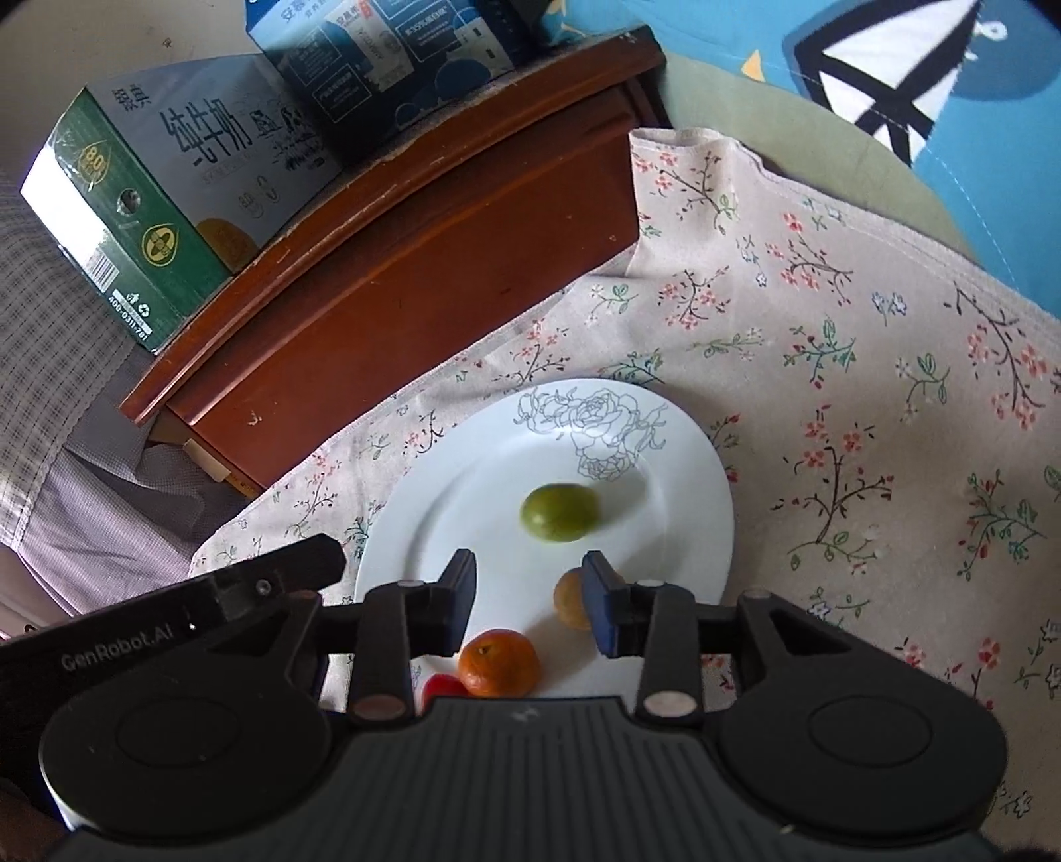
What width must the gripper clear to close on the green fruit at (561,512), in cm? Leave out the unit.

3.8

